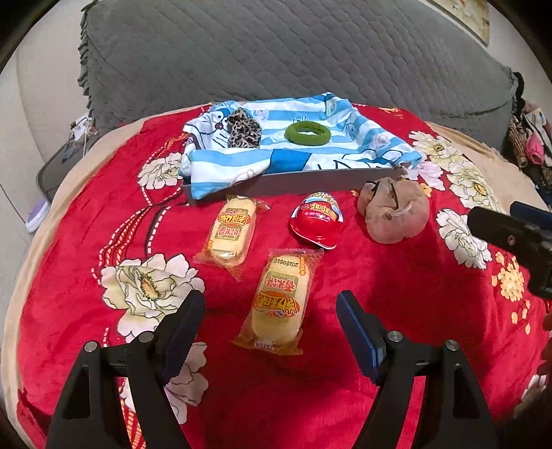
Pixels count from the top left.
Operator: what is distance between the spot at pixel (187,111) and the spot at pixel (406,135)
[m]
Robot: ~0.557 m
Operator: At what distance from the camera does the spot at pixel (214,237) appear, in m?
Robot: ~0.213 m
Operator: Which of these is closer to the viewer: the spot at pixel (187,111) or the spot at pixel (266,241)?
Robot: The spot at pixel (266,241)
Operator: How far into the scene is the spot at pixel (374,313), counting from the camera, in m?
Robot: ~0.168 m
